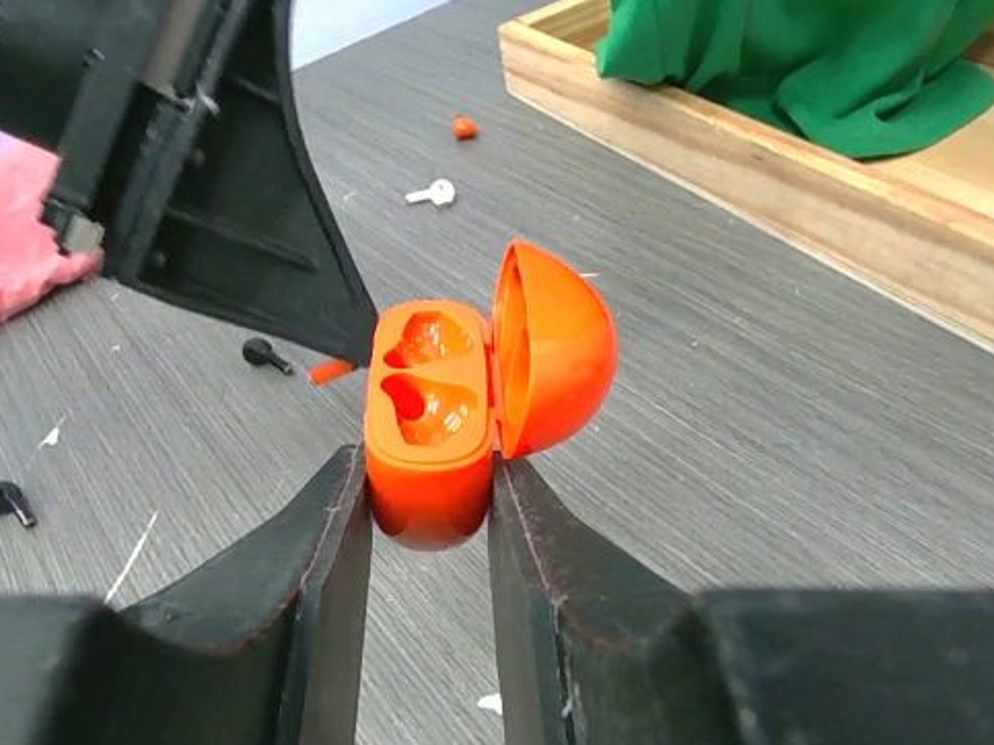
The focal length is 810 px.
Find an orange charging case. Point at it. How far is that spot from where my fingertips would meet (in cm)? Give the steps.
Where the fingertips would meet: pixel (430, 466), depth ≈ 14.9 cm
Orange charging case: pixel (464, 385), depth ≈ 13.2 cm
Forward = object depth - fingertip depth = 13.2 - 14.9 = -1.7 cm
Right of the fingertips ≈ 0.6 cm
Down from the fingertips ≈ -1.5 cm
Total distance = √(forward² + right² + down²) = √((-1.7)² + 0.6² + (-1.5)²) = 2.3 cm
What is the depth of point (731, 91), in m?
0.495
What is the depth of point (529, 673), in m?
0.076
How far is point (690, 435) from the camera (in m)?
0.346
